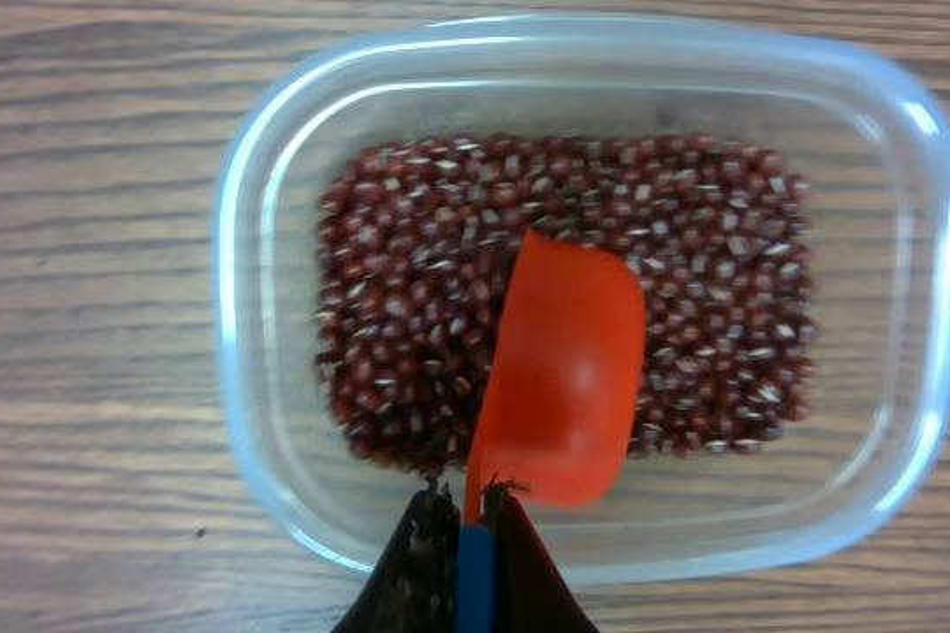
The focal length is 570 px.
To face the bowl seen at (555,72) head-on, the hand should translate 0.9 inches right and 2.6 inches up.
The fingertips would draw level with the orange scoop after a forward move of 1.3 inches.
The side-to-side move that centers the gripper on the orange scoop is 0.7 inches right.
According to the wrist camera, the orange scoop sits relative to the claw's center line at 0.1 inches up.
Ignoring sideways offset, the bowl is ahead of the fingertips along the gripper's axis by 4.9 inches.
